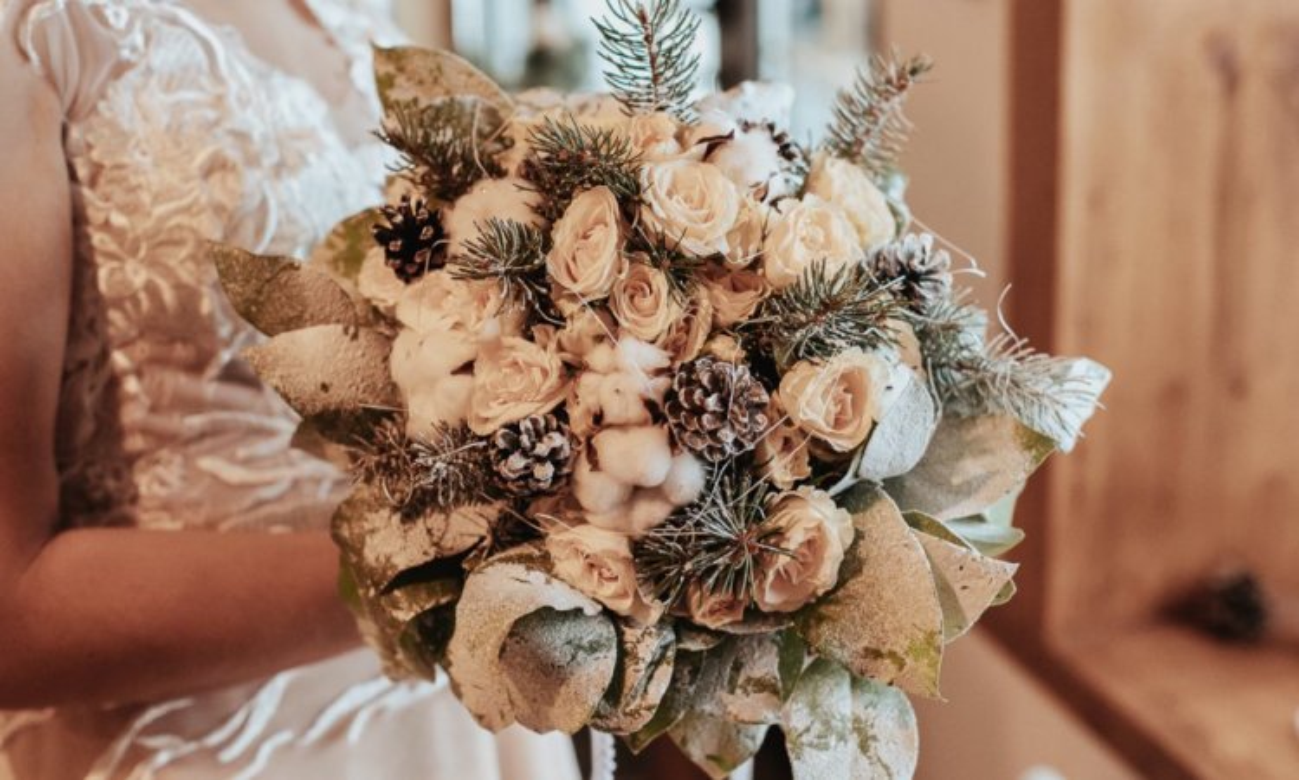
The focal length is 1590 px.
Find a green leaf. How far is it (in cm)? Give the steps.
Position in the image: (880, 604)
Opposite edges: (868, 489), (891, 683)
Size in pixels = sqrt((891 - 868)**2 + (683 - 489)**2) = 195 px
Physical size ~ 8.5 cm
Distance = focal length * physical size / size in pixels = 1590 * 8.5 / 195 = 69.3 cm
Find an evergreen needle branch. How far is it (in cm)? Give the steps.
Position in the image: (875, 115)
Opposite edges: (854, 162), (898, 59)
Size in pixels = sqrt((898 - 854)**2 + (162 - 59)**2) = 112 px
Physical size ~ 5.5 cm
Distance = focal length * physical size / size in pixels = 1590 * 5.5 / 112 = 78.1 cm
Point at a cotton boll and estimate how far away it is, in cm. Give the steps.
Position in the image: (634, 455)
Opposite edges: (591, 444), (671, 461)
Size in pixels = sqrt((671 - 591)**2 + (461 - 444)**2) = 82 px
Physical size ~ 3.5 cm
Distance = focal length * physical size / size in pixels = 1590 * 3.5 / 82 = 67.9 cm
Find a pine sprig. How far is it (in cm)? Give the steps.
Position in the image: (998, 371)
Opposite edges: (911, 323), (1085, 416)
Size in pixels = sqrt((1085 - 911)**2 + (416 - 323)**2) = 197 px
Physical size ~ 9.4 cm
Distance = focal length * physical size / size in pixels = 1590 * 9.4 / 197 = 75.9 cm
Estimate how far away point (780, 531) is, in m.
0.692
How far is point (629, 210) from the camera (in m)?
0.718
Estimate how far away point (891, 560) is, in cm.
69.6
